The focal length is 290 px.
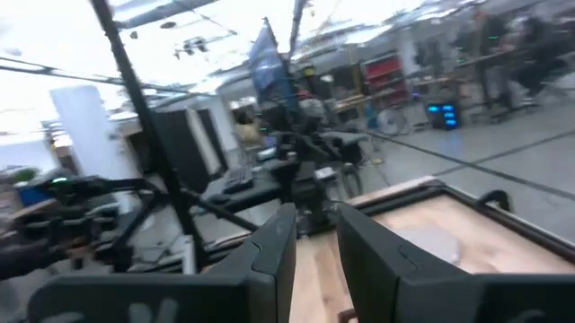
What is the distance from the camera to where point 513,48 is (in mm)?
4168

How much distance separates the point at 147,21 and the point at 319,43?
258.2cm

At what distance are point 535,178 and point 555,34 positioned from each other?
2710 mm

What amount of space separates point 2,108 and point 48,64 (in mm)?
992

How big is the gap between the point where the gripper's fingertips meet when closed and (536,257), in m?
0.580

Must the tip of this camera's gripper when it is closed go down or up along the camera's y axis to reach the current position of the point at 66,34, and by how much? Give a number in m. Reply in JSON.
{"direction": "up", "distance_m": 1.407}

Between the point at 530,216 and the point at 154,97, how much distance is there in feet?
15.703

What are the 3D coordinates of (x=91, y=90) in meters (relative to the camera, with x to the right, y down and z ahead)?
(-2.603, -0.965, 3.812)

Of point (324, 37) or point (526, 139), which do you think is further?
point (324, 37)

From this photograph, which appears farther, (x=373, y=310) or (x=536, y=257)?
(x=536, y=257)

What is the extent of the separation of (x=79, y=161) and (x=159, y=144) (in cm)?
364.0

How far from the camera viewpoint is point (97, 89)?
3.855 meters

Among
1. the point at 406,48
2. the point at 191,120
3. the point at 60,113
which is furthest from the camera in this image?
the point at 406,48

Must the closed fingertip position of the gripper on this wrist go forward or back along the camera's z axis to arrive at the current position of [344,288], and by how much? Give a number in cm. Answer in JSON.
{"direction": "forward", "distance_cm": 46.0}

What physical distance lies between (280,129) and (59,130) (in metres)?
4.109

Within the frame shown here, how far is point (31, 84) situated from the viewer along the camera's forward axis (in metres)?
3.578

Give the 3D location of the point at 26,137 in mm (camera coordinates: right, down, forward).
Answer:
(-3262, -319, 3596)

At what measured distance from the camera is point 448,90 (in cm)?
464.3

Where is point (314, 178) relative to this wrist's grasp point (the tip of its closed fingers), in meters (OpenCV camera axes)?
(0.061, 0.025, 0.701)

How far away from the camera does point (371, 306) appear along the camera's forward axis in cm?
7.4

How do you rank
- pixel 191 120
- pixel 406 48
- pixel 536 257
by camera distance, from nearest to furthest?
pixel 536 257 → pixel 191 120 → pixel 406 48

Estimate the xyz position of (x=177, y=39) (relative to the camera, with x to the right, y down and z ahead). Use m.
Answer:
(-1.700, -1.899, 4.431)

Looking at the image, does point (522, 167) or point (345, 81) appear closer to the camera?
point (522, 167)

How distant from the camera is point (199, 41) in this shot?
14.697 ft

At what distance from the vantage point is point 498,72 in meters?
4.307

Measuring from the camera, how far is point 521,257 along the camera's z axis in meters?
0.504

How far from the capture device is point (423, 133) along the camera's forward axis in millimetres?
4903
